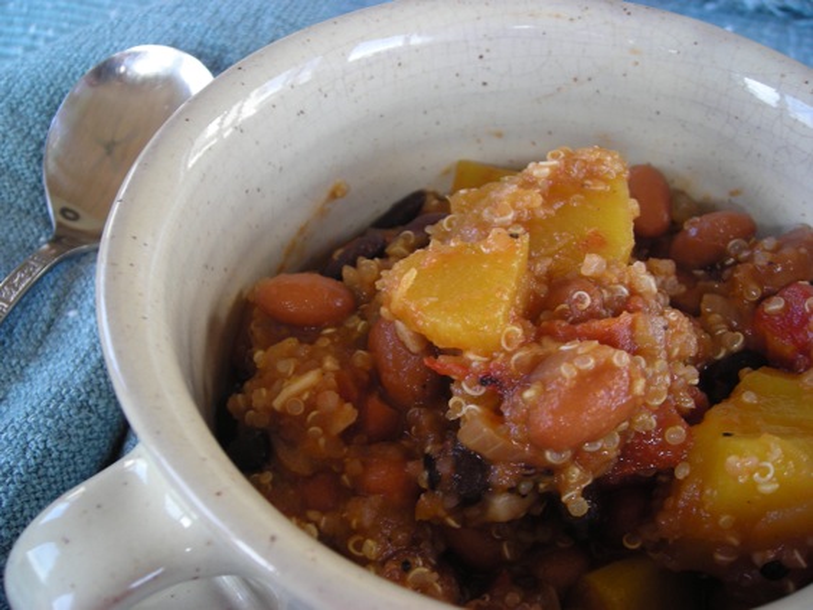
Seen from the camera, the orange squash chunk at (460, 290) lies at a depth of 0.165 m.
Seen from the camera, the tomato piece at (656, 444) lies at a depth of 0.164 m.
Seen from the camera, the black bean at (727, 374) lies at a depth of 0.176 m.
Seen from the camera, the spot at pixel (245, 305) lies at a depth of 0.187 m.
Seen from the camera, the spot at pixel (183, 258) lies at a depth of 0.166 m.
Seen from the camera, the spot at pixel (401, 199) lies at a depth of 0.206 m.
